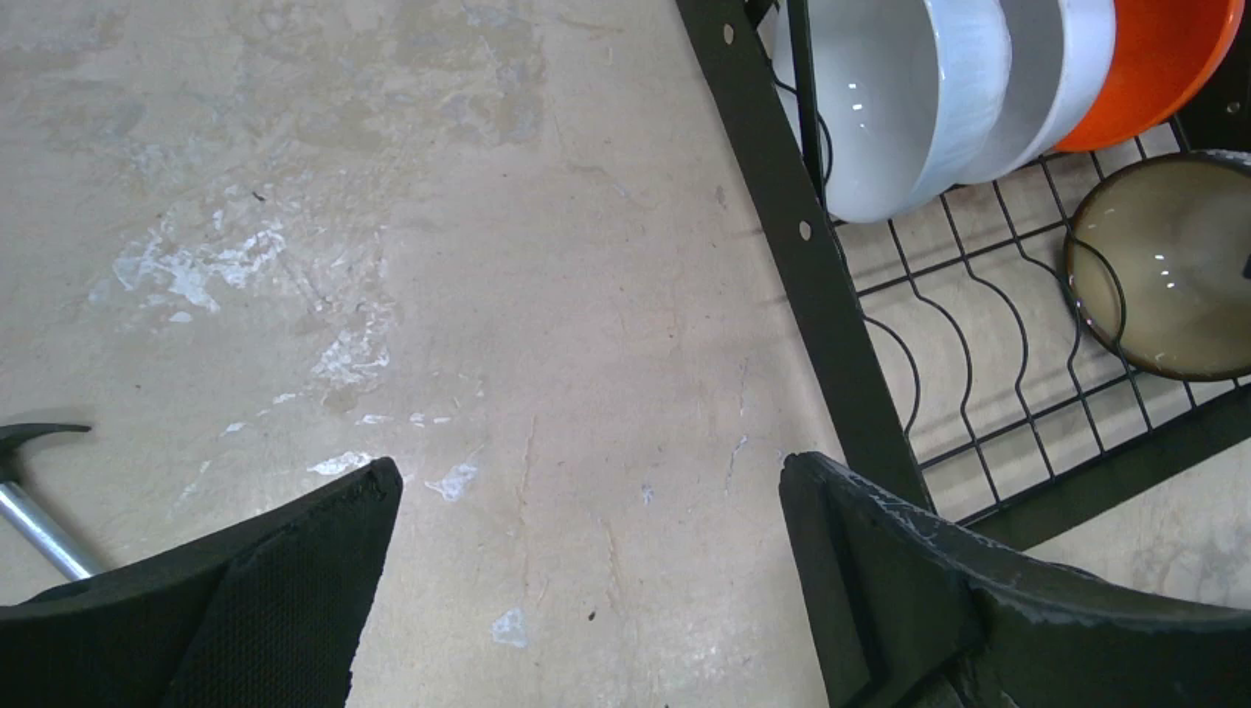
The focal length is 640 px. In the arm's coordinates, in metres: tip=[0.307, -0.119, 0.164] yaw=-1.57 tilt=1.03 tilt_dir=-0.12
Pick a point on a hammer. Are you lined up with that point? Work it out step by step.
Hammer: at (44, 539)
Spot straight below the gripper: (553, 473)
Error right in the image ~ -0.194 m
Error up in the image ~ -0.027 m
Image right, in the arm's axes = (cos(yaw), sin(yaw)) = (cos(-1.57), sin(-1.57)) = (0.001, -1.000)
Image up, in the arm's axes = (-sin(yaw), cos(yaw)) = (1.000, 0.001)
Move = error right * image right + error up * image up = -0.194 * (0.001, -1.000) + (-0.027) * (1.000, 0.001) = (-0.027, 0.194) m
Goal = tip + move = (0.307, -0.119) + (-0.027, 0.194) = (0.280, 0.075) m
Length of the move = sqrt((-0.027)**2 + 0.194**2) = 0.196 m
Lined up (within 0.02 m)? 0.196 >= 0.02, so no
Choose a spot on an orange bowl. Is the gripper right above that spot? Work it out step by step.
Orange bowl: at (1175, 33)
Spot straight below the gripper: (553, 473)
Error right in the image ~ 0.284 m
Error up in the image ~ 0.209 m
Image right, in the arm's axes = (cos(yaw), sin(yaw)) = (cos(-1.57), sin(-1.57)) = (0.001, -1.000)
Image up, in the arm's axes = (-sin(yaw), cos(yaw)) = (1.000, 0.001)
Move = error right * image right + error up * image up = 0.284 * (0.001, -1.000) + 0.209 * (1.000, 0.001) = (0.209, -0.284) m
Goal = tip + move = (0.307, -0.119) + (0.209, -0.284) = (0.516, -0.403) m
Length of the move = sqrt(0.209**2 + (-0.284)**2) = 0.353 m
Lined up (within 0.02 m)? 0.353 >= 0.02, so no
